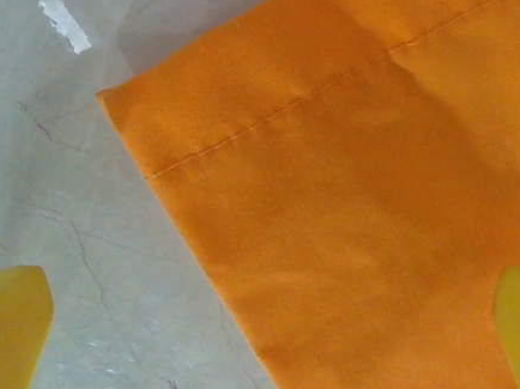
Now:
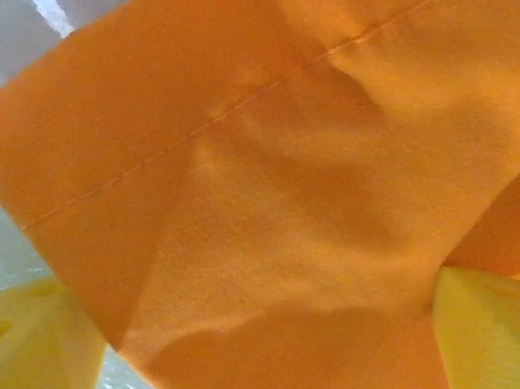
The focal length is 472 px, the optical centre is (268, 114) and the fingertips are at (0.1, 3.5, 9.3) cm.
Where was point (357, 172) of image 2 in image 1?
[406, 147]
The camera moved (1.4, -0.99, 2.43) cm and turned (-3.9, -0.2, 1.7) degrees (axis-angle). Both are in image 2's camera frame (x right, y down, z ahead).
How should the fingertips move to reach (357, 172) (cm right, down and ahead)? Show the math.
Same point in image 1: (406, 147)
Lens distortion: small
Without the rotation = (406, 147) rotated by (3.9, 0.2, -1.7) degrees = (408, 111)
Disparity in y = 111 - 172 = -61 px
Pixels from centre = 111 - 114 = -3 px
Depth = (focal length * move down - pixels from centre * move ahead) / disparity = (472 * (-0.99) - (-3) * 2.43) / (-61) = (-467.28 - (-7.29)) / (-61) = -459.99 / (-61) = 7.5 cm
Right of the camera = (x - centre x) * depth / focal length = (357 - 268) * 7.5 / 472 = 1.4 cm
Down from the camera = (y - centre y) * depth / focal length = (172 - 114) * 7.5 / 472 = 0.9 cm
Offset = (right, down, depth) - fingertips = (1.4, 0.9, 7.5) - (0.1, 3.5, 9.3) = (1.3, -2.6, -1.8) cm
Between the fingers? no
